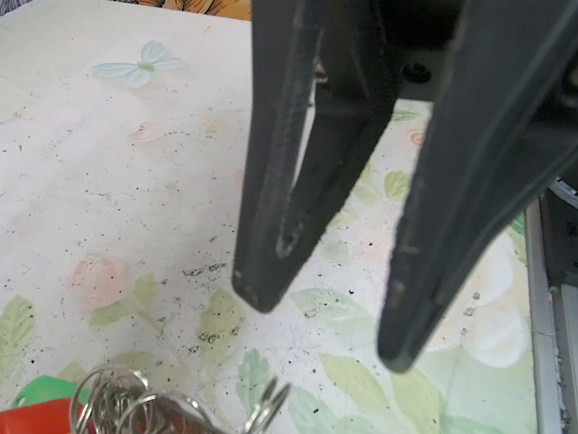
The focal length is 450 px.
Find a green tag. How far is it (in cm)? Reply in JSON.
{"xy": [40, 387], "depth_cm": 26.6}
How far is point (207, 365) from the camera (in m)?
0.273
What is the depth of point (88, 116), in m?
0.476
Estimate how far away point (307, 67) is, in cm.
8.3
